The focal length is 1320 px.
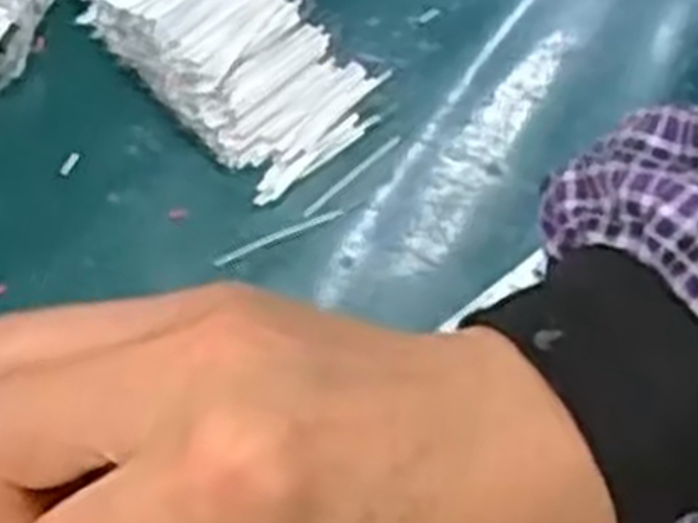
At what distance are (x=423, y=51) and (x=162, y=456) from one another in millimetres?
198

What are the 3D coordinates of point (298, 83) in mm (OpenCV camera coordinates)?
(-15, -51, 376)

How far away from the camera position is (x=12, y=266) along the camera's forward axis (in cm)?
33.9

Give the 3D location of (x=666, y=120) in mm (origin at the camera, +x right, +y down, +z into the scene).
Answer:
(77, -35, 326)

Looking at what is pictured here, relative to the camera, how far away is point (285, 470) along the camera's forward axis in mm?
229

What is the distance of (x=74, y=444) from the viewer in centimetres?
24.9

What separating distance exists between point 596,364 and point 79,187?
0.511 ft

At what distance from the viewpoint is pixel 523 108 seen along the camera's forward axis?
1.262ft

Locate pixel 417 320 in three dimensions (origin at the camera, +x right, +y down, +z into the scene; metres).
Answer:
(0.018, 0.015, 0.347)

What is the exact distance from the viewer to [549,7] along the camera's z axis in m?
0.405

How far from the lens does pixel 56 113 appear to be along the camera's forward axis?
0.370 metres

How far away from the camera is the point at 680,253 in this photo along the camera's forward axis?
0.280 m

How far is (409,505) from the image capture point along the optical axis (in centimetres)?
24.4

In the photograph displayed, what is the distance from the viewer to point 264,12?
1.246 feet
